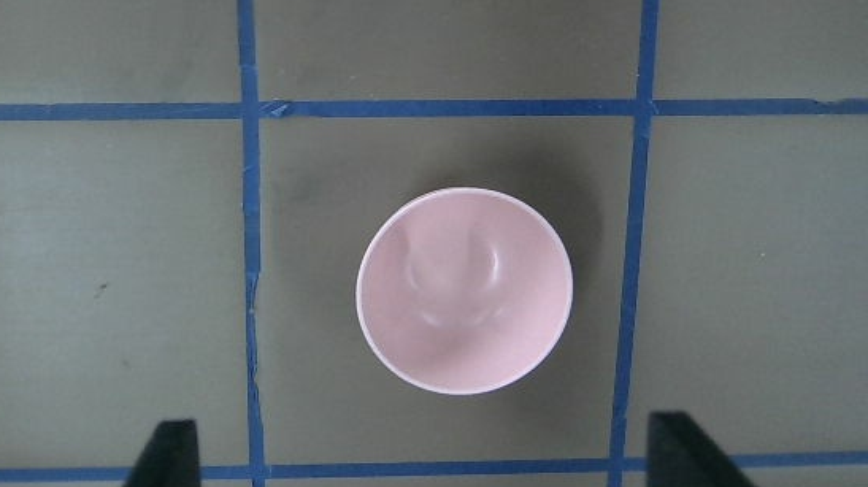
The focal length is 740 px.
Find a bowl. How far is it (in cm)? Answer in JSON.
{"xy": [464, 279], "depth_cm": 45.9}
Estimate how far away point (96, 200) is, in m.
0.446
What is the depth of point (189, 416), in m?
0.475
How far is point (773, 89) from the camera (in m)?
0.443
